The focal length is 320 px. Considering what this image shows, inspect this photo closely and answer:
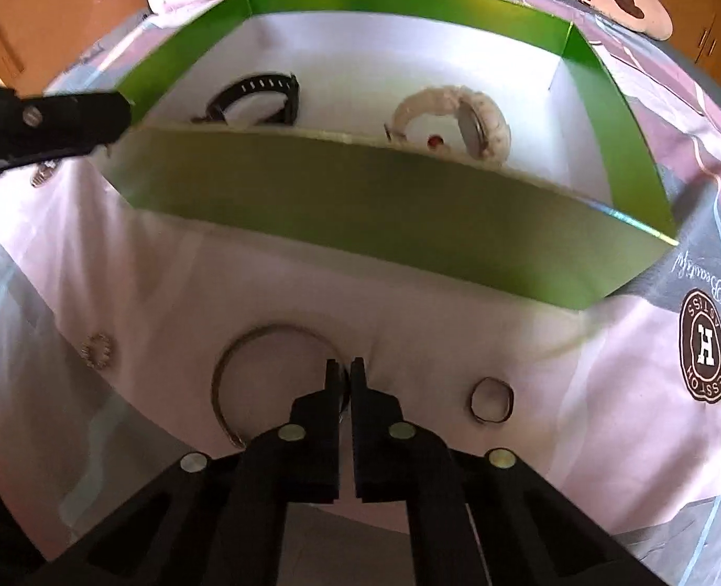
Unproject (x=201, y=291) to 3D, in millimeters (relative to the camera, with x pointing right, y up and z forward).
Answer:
(-78, 1, 145)

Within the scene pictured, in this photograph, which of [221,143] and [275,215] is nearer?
[221,143]

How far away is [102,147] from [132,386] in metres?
0.120

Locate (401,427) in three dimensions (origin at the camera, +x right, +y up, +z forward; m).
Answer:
(0.010, -0.033, 0.075)

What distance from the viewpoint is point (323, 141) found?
0.280 feet

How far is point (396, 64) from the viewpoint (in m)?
0.210

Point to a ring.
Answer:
(491, 400)

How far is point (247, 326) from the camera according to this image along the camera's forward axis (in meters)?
0.139

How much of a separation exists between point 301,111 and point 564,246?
17.9 centimetres

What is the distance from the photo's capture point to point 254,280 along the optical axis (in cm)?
14.7

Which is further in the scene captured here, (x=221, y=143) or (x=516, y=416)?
(x=516, y=416)

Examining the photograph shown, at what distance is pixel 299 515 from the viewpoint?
4.28 inches

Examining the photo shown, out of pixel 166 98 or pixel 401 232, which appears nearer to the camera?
pixel 401 232

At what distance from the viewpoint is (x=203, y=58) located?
0.577ft

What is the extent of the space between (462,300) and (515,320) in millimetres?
27

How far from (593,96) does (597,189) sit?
6.5cm

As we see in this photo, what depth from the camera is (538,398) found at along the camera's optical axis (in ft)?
0.400

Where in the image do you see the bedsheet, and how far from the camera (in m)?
(588, 416), 0.116 m

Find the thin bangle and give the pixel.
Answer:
(248,369)

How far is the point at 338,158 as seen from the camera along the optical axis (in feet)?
0.299
